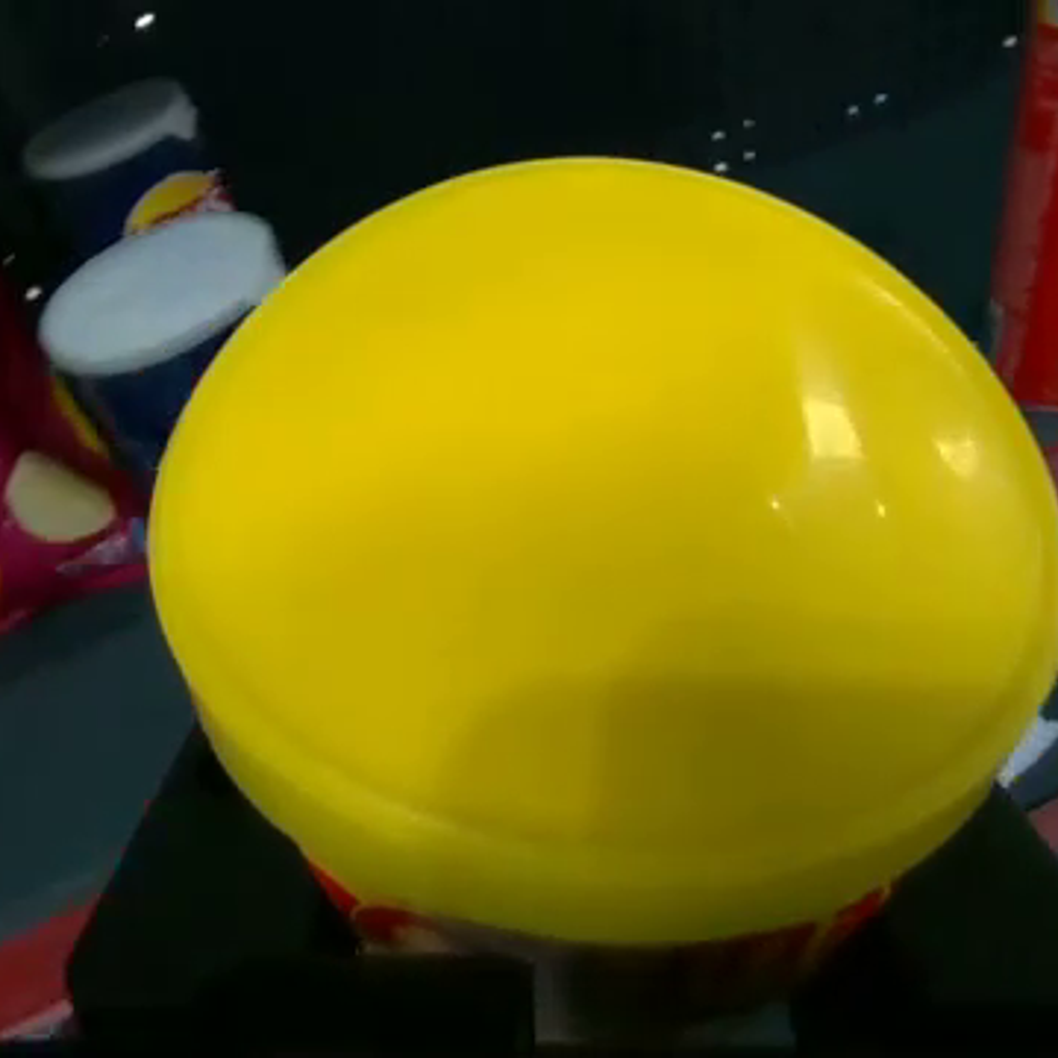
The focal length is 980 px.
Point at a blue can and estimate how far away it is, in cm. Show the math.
Pixel: (124, 171)
Edge pixels: (47, 194), (199, 138)
Apparent size = sqrt((199 - 47)^2 + (194 - 138)^2) = 162 px
True size ≈ 6.5 cm
Distance from the camera = focal length * true size / apparent size = 980 * 6.5 / 162 = 39.3 cm
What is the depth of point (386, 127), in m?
0.546
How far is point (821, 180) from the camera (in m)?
0.581
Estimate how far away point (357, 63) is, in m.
0.522
